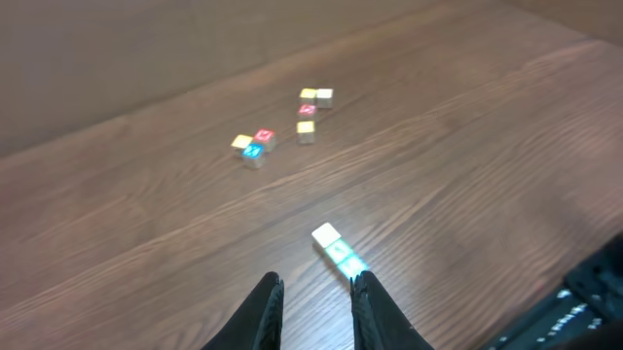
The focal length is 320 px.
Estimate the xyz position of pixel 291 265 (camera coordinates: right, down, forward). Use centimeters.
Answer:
(-3.1, 13.1, 46.1)

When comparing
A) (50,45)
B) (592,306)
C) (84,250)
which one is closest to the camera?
(592,306)

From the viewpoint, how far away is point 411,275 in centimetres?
44.1

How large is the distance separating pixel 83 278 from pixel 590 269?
70.5cm

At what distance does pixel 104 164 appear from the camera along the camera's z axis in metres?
0.616

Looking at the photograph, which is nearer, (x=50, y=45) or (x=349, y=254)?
(x=349, y=254)

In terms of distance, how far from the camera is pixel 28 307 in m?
0.444

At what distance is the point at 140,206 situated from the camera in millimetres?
545

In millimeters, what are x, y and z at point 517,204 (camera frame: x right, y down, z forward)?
(327, 46, 502)

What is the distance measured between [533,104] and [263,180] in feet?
1.885

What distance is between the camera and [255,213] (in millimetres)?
522

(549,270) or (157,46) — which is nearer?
(549,270)

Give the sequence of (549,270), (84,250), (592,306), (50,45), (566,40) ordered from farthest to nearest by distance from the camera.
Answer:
(566,40) → (50,45) → (84,250) → (549,270) → (592,306)

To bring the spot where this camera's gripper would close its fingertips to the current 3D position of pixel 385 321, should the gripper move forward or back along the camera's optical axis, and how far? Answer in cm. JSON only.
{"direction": "back", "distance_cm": 3.1}

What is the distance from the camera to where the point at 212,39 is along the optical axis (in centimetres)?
71.6

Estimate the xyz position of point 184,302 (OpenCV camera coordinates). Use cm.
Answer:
(-17.8, 17.6, 43.5)

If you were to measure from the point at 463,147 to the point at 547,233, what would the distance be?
196mm

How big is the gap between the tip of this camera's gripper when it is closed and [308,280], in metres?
0.369

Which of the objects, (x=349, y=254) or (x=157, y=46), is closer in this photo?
(x=349, y=254)

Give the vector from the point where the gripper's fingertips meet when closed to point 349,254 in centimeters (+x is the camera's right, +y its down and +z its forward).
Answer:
(5.2, 7.4, 33.8)

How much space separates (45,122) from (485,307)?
88.5cm

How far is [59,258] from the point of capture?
19.35 inches

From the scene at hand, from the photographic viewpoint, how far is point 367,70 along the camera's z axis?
2.510 feet

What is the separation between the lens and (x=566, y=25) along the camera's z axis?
844mm

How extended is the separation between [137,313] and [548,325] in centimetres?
52.1

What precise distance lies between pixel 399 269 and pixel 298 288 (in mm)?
145

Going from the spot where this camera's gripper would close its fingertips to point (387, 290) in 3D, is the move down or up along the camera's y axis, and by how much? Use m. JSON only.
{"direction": "down", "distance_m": 0.122}
